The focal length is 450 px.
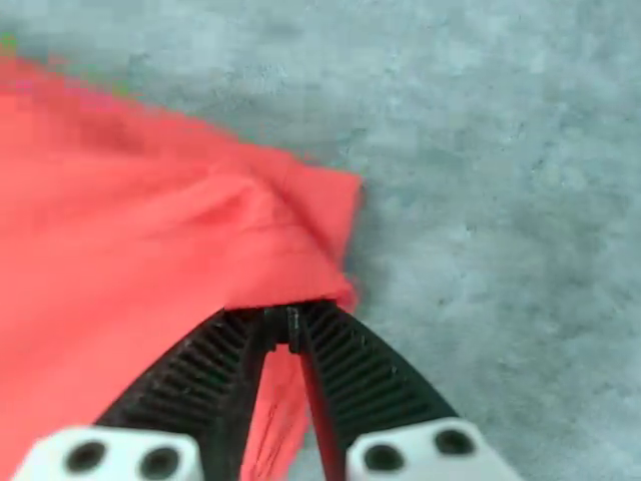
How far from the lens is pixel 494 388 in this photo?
16.4 cm

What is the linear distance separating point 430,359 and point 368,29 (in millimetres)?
107

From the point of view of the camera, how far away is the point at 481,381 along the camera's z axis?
0.532ft

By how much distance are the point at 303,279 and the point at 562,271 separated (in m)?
0.085

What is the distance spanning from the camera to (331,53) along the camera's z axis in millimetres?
122

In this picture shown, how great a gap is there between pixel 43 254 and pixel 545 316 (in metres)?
0.159

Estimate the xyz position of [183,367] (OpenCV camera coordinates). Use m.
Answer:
(-0.027, 0.028, 0.095)

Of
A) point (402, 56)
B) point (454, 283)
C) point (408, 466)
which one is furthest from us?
point (454, 283)

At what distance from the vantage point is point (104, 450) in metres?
0.073

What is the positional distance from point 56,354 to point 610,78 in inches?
7.26

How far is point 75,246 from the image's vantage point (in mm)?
133

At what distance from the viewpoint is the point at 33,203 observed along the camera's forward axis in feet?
0.416

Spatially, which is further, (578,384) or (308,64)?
(578,384)

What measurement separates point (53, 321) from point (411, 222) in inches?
4.52

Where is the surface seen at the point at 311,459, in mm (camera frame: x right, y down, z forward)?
(-1, 85, 172)

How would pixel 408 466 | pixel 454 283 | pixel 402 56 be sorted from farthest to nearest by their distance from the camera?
pixel 454 283, pixel 402 56, pixel 408 466

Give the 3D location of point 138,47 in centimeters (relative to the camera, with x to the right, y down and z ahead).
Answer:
(-4.7, -5.0, 12.1)

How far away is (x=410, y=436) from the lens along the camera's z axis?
76 mm

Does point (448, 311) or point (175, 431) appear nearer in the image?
point (175, 431)

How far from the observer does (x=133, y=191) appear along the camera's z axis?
0.127 m

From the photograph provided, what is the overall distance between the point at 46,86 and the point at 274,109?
2.37 inches

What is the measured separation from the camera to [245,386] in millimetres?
99
